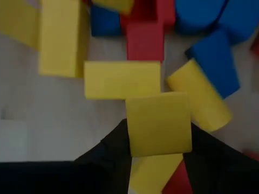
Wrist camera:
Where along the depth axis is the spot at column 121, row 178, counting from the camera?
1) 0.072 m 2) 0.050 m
1
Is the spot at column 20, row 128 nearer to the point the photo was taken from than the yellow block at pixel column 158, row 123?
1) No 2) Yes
1
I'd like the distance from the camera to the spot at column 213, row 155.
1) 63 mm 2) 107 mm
1
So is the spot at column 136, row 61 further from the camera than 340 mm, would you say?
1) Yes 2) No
2
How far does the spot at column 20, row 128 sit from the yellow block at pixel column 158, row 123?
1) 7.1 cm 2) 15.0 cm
2
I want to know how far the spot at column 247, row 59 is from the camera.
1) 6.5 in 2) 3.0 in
1
